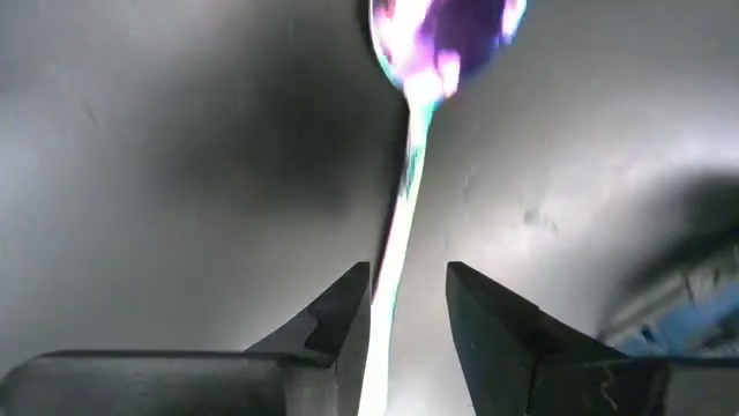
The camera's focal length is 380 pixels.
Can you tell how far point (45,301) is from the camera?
Approximately 4.7 in

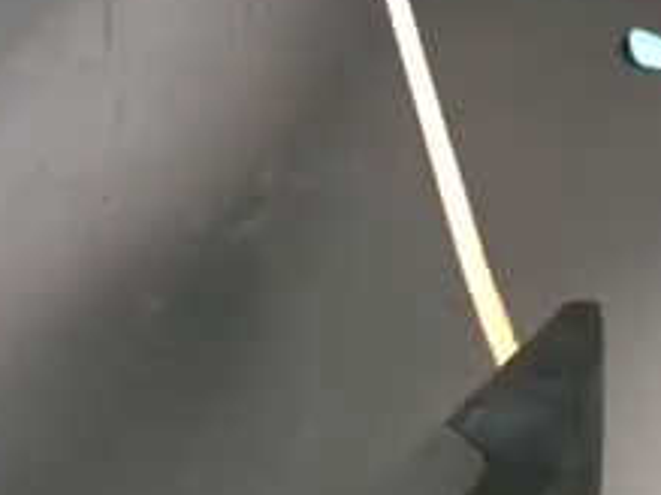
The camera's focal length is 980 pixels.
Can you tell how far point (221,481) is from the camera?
Approximately 11.9 in

